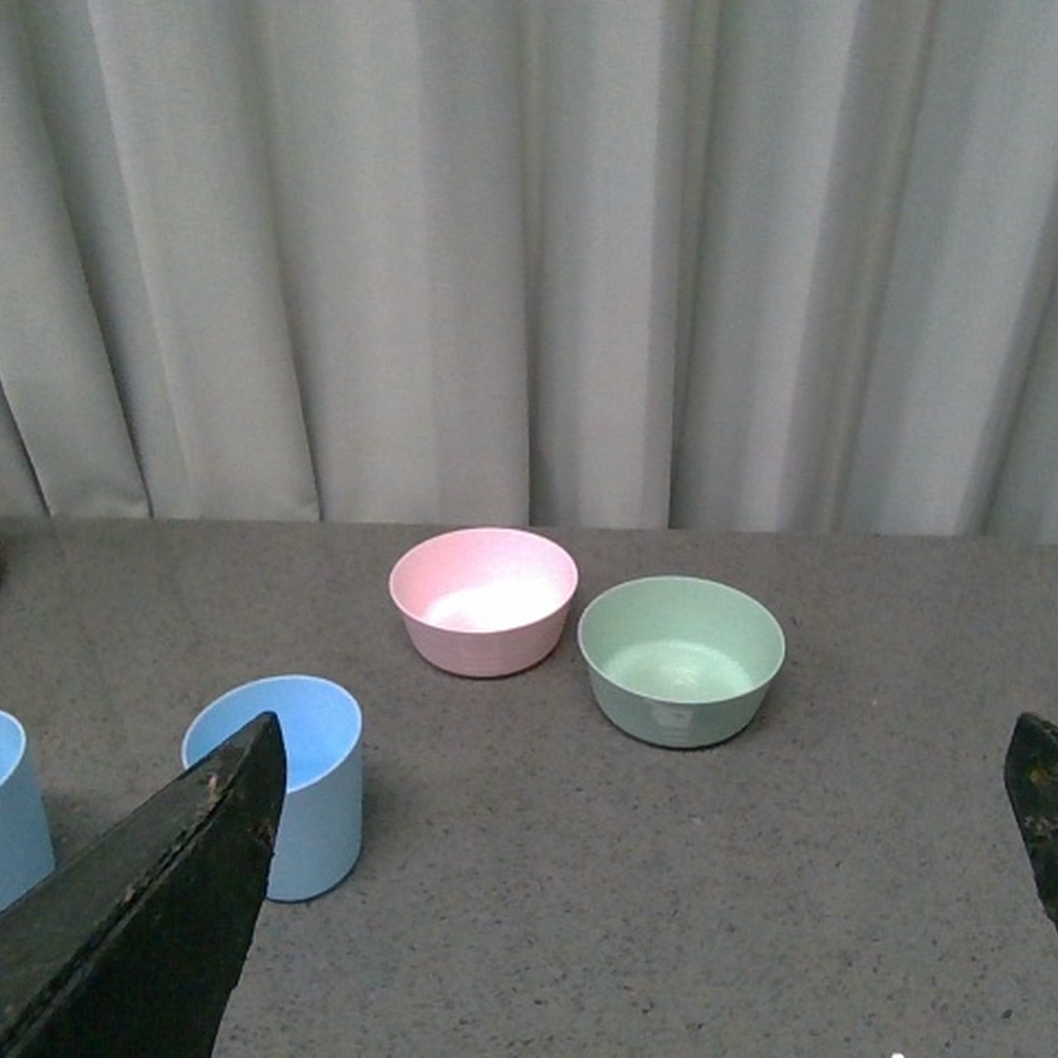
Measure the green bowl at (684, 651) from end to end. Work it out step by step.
True span ~ 11.5 cm
Edges: (587, 661), (781, 661)
Apparent span = 781 - 587 = 194 px
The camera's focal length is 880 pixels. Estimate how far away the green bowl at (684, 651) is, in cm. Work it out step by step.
Depth = focal length * true span / apparent span = 880 * 11.5 / 194 = 52.2 cm
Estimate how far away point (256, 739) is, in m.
0.091
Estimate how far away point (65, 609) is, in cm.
61.7
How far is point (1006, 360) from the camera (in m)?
0.638
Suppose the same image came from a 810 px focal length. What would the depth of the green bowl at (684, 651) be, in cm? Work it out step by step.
Depth = focal length * true span / apparent span = 810 * 11.5 / 194 = 48.0 cm
